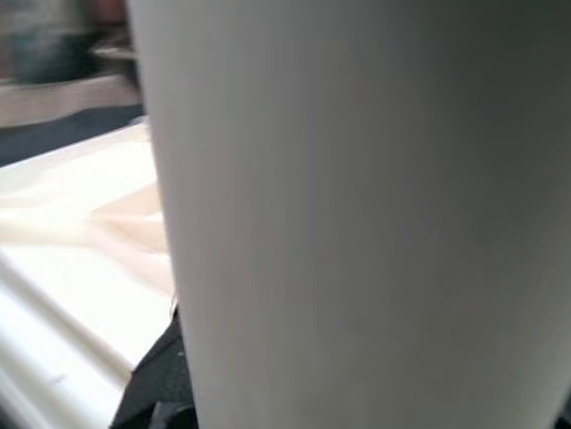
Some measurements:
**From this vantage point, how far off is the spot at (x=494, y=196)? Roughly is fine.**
4 centimeters.

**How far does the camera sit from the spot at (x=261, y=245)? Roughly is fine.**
5 centimeters.

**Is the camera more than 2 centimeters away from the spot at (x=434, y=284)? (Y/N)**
Y.

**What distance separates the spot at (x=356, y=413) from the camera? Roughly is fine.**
6 centimeters.

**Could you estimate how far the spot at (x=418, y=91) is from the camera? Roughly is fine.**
4 centimeters.

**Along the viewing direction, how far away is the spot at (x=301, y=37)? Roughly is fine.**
4 centimeters.

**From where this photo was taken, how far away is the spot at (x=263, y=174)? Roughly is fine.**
5 centimeters.

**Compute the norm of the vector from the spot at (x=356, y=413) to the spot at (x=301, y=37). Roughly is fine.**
5 centimeters.

